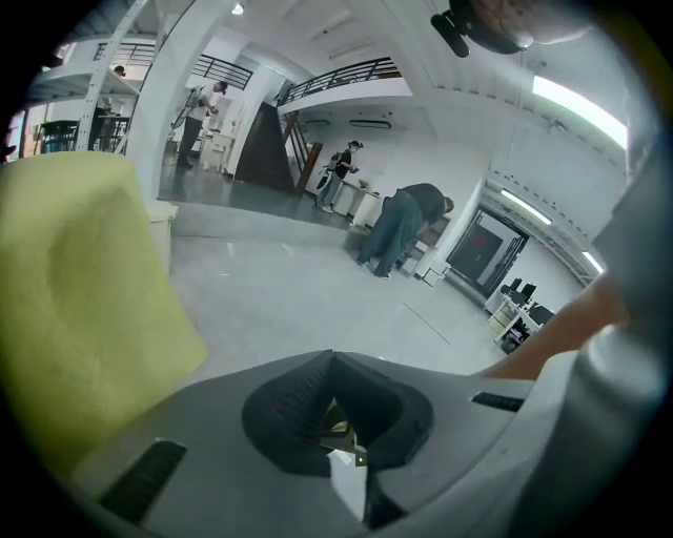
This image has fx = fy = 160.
### Of the point at (318, 256) and the point at (256, 185), which lies nearer to the camera?
The point at (318, 256)

### Give me the direct distance from the point at (319, 232) to the point at (318, 256).
About 0.37 metres

### Could you estimate how far the point at (235, 209) is from the camera?
About 1.20 metres

### What's the camera's distance to the point at (456, 319)?
About 2.11 metres

### Can you estimate how far the point at (256, 185) is from the point at (456, 319)?
About 4.13 metres

### Checking: how far is the point at (338, 224) from my camera right now?
About 2.48 metres

### For this image, determine the depth of the point at (244, 142).
About 2.12 metres

